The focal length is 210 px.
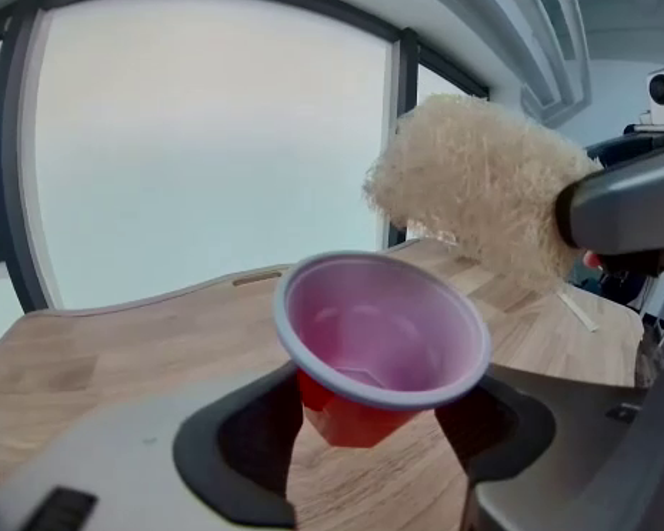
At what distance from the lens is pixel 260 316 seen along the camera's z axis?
387mm

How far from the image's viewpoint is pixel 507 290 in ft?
1.359

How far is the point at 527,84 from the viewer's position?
0.969 m

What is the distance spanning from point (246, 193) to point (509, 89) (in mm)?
1849

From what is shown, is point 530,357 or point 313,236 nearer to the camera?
point 530,357

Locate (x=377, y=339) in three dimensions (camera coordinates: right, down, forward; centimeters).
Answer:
(2.0, 3.4, 9.6)

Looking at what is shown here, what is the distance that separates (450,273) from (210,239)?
2.694 ft

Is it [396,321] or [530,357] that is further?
[530,357]

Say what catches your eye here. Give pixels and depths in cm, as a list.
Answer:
- cup (381, 339): 9.5 cm

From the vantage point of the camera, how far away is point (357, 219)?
1.053 meters

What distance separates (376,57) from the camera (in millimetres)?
756

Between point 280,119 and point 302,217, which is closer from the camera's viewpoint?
point 280,119

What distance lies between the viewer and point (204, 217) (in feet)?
2.412

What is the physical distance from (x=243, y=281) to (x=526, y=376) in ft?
1.755

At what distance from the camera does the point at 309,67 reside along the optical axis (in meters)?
0.674

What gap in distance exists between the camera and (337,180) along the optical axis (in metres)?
0.928

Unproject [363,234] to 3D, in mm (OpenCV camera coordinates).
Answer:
(163, -161, 1107)

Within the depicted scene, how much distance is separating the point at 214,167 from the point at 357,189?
623 mm
